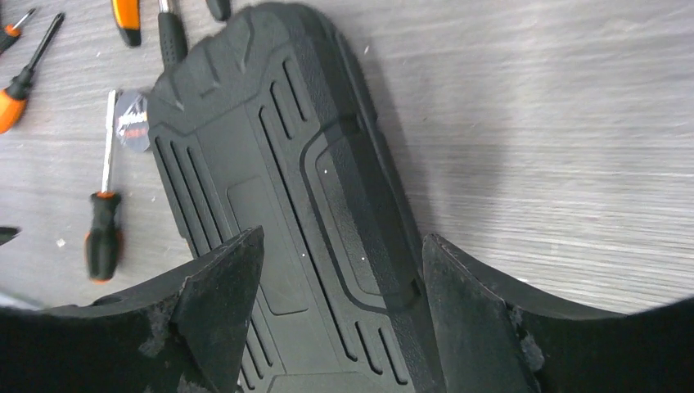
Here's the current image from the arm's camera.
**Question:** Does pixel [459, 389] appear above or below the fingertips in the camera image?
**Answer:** below

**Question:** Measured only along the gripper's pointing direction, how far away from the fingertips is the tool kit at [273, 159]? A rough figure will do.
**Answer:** ~53 mm

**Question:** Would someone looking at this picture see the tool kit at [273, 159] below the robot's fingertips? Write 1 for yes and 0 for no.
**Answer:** 0

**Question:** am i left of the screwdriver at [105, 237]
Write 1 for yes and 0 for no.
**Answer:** 0

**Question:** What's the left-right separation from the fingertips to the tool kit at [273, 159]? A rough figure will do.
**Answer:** left 37 mm

